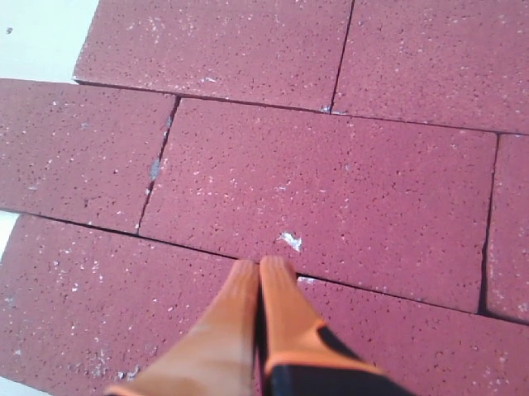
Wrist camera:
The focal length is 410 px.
Q1. Tell me if the red brick at column 383, row 200 would slide into a 8 inches opening without touching the sides. Answer yes or no.
A1. Yes.

Q2. How long is the red brick at column 383, row 200, measured along its longest visible side? Use a full sentence.
A2. The actual length of the red brick at column 383, row 200 is close to 9.2 inches.

Q3. At what distance from the camera does the red brick at column 383, row 200 appear? Use a full sentence.
A3. The z-distance from the camera to the red brick at column 383, row 200 is 10.9 inches.

